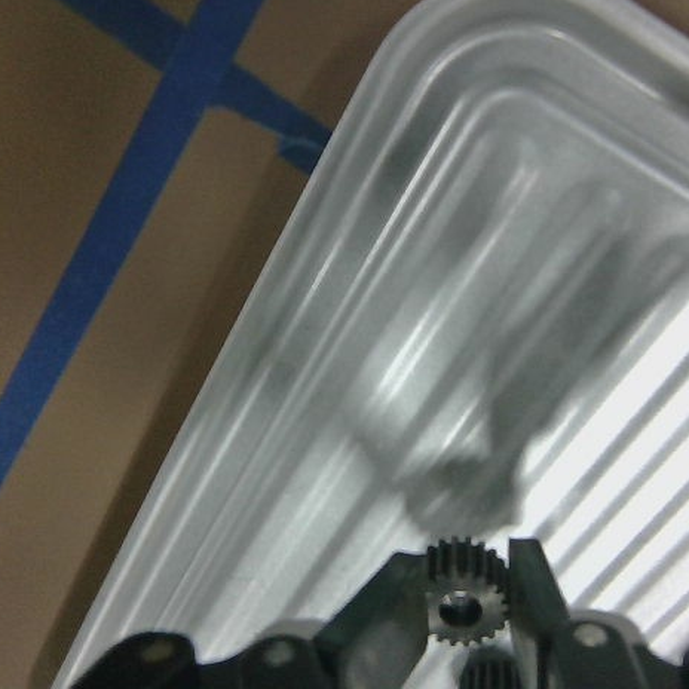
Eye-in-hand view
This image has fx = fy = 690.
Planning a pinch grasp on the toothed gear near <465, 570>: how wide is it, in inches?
0.6 inches
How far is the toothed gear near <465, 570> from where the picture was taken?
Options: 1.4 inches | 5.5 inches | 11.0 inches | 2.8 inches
5.5 inches
